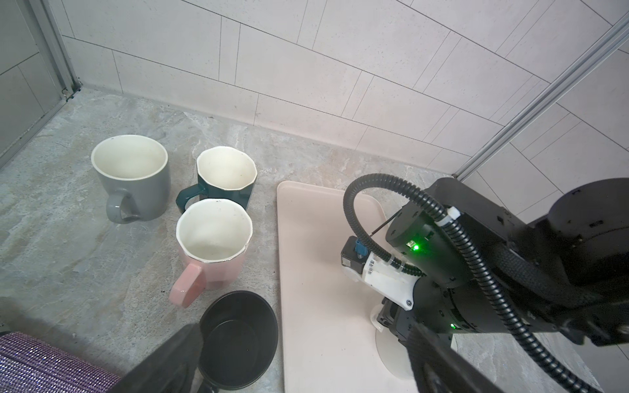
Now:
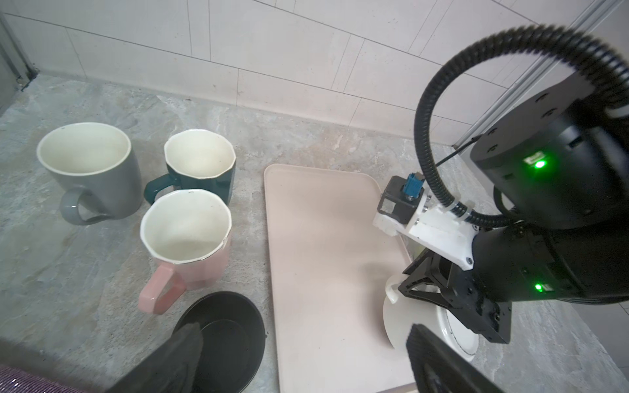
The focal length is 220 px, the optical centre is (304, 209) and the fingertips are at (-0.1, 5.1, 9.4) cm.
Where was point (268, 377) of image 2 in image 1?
[274, 377]
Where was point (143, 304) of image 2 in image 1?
[174, 296]
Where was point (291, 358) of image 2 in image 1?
[295, 362]
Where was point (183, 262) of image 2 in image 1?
[211, 261]
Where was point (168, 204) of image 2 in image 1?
[199, 210]
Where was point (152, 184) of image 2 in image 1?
[184, 192]
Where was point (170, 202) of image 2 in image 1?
[200, 208]
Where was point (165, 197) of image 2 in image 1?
[197, 204]
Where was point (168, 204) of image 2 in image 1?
[198, 210]
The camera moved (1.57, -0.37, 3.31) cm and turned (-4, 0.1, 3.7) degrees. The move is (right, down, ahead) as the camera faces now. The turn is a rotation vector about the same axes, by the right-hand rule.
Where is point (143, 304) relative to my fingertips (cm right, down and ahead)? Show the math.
Same point in image 1: (174, 296)
Lens distortion: small
With the camera's turn undone = (174, 296) rotated by (4, -0.1, -3.7) degrees = (182, 287)
Disparity in x = 182 - 143 = 39 px
Pixels from centre = 182 - 304 = -122 px
Depth = (focal length * move right - pixels from centre * move ahead) / disparity = (220 * 1.57 - (-122) * 3.31) / 39 = (345.4 - (-403.82)) / 39 = 749.22 / 39 = 19.2 cm
Right of the camera: about -14.0 cm
Down from the camera: about 7.7 cm
Offset = (right, down, depth) - fingertips = (-14.0, 7.7, 19.2) - (-0.1, 5.1, 9.4) = (-13.9, 2.6, 9.8) cm
Between the fingers? no
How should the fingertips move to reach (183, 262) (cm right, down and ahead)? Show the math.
Same point in image 1: (211, 261)
Lens distortion: small
With the camera's turn undone = (211, 261) rotated by (4, -0.1, -3.7) degrees = (215, 251)
Disparity in x = 215 - 183 = 32 px
Pixels from centre = 215 - 304 = -89 px
Depth = (focal length * move right - pixels from centre * move ahead) / disparity = (220 * 1.57 - (-89) * 3.31) / 32 = (345.4 - (-294.59)) / 32 = 639.99 / 32 = 20.0 cm
Right of the camera: about -10.9 cm
Down from the camera: about 4.5 cm
Offset = (right, down, depth) - fingertips = (-10.9, 4.5, 20.0) - (-0.1, 5.1, 9.4) = (-10.8, -0.6, 10.6) cm
Between the fingers? no
